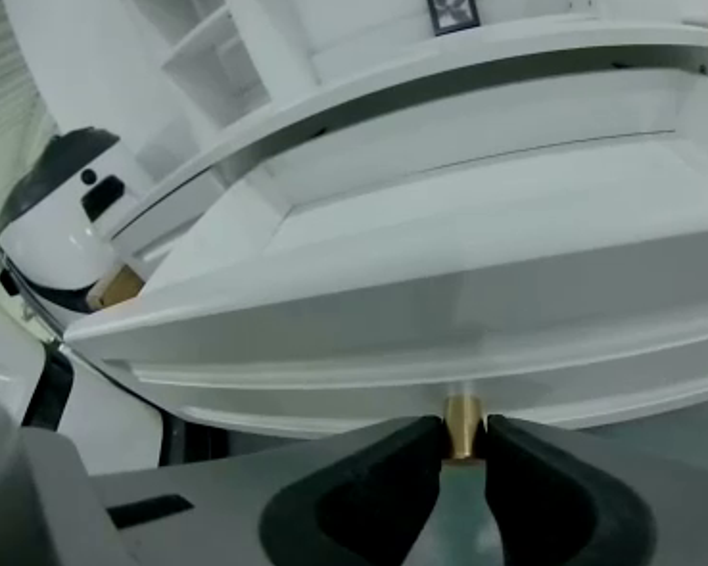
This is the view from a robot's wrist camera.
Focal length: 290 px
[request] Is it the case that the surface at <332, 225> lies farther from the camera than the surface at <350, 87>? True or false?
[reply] true
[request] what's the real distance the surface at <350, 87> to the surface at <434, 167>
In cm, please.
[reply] around 14.2 cm
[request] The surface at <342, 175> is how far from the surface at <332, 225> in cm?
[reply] around 7.3 cm
